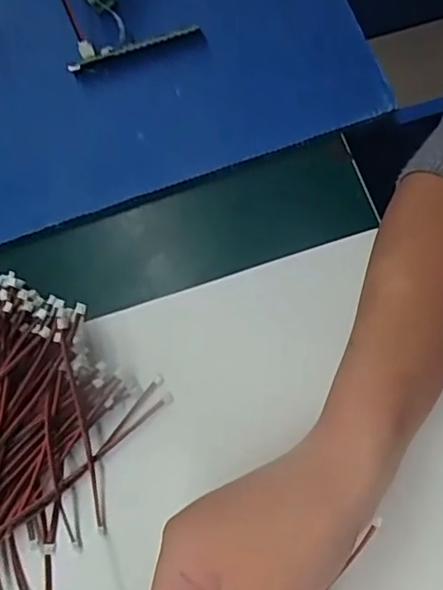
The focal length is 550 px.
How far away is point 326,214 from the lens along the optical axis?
325 mm

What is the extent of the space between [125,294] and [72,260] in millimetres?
39

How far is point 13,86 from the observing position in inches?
15.70

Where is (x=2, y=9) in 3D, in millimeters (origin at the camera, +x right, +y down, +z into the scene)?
(-132, -180, 423)

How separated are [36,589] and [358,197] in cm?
26.8

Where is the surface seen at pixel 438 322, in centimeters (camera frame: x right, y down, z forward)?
(10.0, 1.2, 23.8)

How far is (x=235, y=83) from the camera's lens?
370 millimetres

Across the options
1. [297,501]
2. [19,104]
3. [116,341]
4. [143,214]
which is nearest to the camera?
[297,501]

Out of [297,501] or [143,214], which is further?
[143,214]

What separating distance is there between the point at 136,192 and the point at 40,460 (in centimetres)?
16.2

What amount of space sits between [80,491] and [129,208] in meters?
0.165

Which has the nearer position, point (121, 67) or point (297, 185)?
point (297, 185)

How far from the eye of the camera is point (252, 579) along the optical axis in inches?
7.54

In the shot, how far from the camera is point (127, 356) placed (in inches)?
12.34

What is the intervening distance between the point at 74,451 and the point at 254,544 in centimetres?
13.6

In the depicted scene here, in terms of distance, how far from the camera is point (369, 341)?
22.7 cm

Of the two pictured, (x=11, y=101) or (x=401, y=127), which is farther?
(x=401, y=127)

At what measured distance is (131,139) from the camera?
0.366m

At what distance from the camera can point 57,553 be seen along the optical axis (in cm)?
28.1

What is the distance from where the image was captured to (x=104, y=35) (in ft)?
1.289

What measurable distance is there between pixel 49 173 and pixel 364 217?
0.622ft

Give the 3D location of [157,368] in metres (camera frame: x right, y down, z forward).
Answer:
(-0.032, 0.042, 0.309)

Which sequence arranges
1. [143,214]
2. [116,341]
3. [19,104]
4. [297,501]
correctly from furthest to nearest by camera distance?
[19,104] → [143,214] → [116,341] → [297,501]
